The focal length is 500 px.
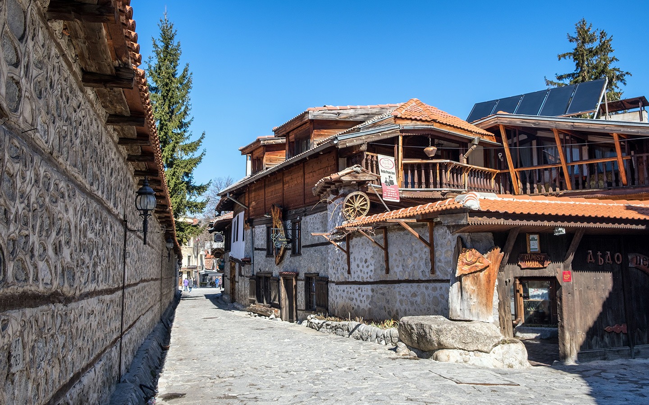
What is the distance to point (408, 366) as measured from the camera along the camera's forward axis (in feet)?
32.6

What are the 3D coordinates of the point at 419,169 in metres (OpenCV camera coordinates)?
(3.52, -1.21, 18.64)

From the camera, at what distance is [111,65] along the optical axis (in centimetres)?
459

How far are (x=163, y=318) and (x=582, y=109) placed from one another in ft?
58.5

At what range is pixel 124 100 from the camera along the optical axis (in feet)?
17.6

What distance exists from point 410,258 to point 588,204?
171 inches

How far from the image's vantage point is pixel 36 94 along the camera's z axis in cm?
333

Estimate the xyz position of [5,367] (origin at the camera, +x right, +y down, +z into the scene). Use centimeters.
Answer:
(-178, 92, 280)

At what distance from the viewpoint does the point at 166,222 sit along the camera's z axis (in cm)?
1639

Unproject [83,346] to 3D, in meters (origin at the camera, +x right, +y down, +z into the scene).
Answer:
(-2.37, 1.41, 4.94)

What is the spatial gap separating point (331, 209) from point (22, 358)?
14.5m

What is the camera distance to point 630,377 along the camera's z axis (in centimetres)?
895

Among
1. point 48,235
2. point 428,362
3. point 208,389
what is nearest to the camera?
point 48,235

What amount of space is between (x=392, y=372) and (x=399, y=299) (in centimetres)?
423

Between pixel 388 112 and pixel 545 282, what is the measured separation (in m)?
8.61

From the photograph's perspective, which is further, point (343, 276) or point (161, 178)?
point (343, 276)

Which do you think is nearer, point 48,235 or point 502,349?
point 48,235

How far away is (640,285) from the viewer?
36.3 feet

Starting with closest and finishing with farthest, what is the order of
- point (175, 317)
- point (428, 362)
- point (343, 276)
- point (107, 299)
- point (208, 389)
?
point (107, 299)
point (208, 389)
point (428, 362)
point (343, 276)
point (175, 317)

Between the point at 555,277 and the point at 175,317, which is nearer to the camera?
the point at 555,277

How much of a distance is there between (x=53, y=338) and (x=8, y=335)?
108 cm

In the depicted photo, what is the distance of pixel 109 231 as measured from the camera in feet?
21.2

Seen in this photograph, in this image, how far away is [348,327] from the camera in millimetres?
15094
